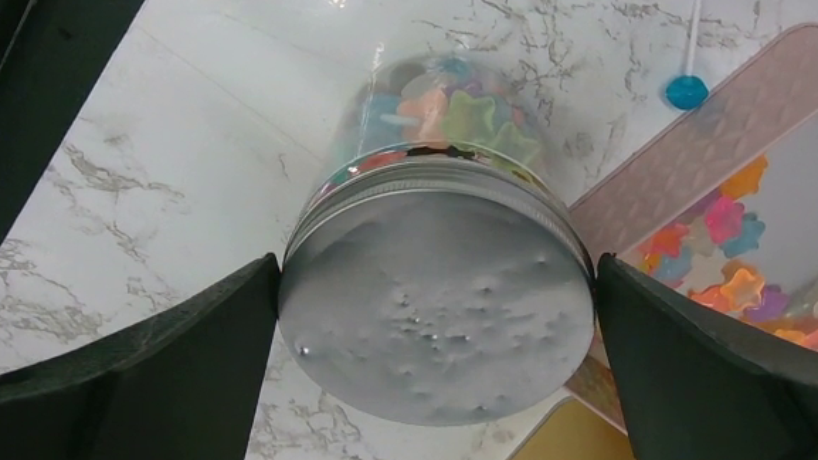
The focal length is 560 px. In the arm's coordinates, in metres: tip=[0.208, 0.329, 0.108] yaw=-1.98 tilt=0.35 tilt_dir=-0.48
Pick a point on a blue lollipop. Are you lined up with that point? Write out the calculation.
Blue lollipop: pixel (684, 91)
Where the gripper would land: (437, 276)
Gap right in the picture ≈ 0.099 m
Gap up in the picture ≈ 0.020 m
Picture right, in the arm's axes = (cos(yaw), sin(yaw)) = (cos(-1.98), sin(-1.98)) = (-0.398, -0.917)
Picture up, in the arm's axes = (-sin(yaw), cos(yaw)) = (0.917, -0.398)
Move = gap right · picture right + gap up · picture up = 0.099 · (-0.398, -0.917) + 0.020 · (0.917, -0.398) = (-0.021, -0.099) m
Target = tip + move = (0.208, 0.329) + (-0.021, -0.099) = (0.187, 0.230) m
Length of the move = √((-0.021)² + (-0.099)²) = 0.101 m
Lined up (within 0.02 m)? 0.101 ≥ 0.02, so no
